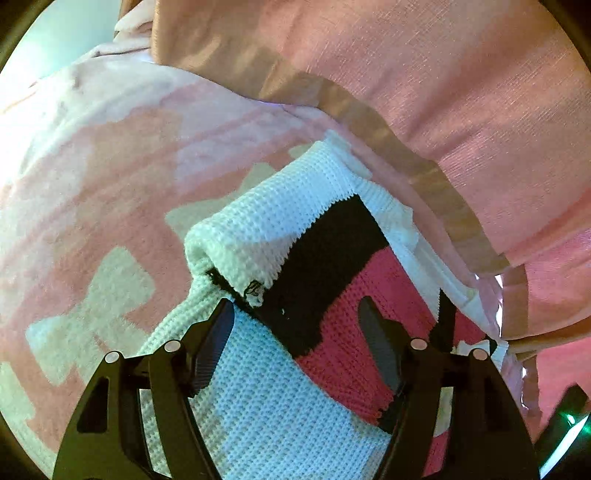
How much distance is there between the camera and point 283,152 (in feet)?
0.710

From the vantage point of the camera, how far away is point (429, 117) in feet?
0.621

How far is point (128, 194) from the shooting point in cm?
12.6

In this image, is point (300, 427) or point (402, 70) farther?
point (402, 70)

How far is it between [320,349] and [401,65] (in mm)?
254

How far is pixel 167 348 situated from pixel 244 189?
133 mm

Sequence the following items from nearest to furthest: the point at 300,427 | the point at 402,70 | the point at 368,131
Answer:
the point at 300,427
the point at 402,70
the point at 368,131

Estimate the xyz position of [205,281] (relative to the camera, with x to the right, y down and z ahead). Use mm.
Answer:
(-48, 21, 117)

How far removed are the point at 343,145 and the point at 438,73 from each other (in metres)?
0.151

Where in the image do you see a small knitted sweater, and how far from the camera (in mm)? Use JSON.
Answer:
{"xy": [332, 288], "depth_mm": 134}

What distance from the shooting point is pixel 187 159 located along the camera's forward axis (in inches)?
6.38

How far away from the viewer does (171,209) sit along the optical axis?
0.455 feet

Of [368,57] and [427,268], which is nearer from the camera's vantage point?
[368,57]

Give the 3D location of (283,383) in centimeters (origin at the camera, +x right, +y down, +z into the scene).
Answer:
(-0.6, 7.7, 10.8)

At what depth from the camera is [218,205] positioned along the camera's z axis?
15.8 cm

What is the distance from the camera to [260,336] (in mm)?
117

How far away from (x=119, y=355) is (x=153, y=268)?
0.063 m

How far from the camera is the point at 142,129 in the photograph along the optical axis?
0.498 feet
